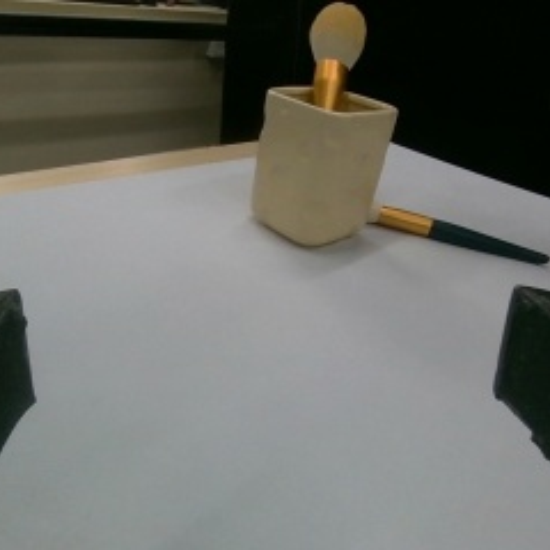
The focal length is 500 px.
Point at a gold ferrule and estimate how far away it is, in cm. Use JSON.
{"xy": [328, 69], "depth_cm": 38.1}
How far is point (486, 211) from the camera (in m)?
0.509
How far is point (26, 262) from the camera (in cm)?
33.9
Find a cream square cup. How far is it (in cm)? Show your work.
Pixel: (321, 147)
Opposite edges: (309, 246), (330, 110)
Apparent span = √((330 - 309)² + (246 - 110)²) = 138 px
Real span ≈ 10.4 cm
Depth = focal length · real span / apparent span = 500 · 10.4 / 138 = 37.7 cm
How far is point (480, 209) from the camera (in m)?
0.515
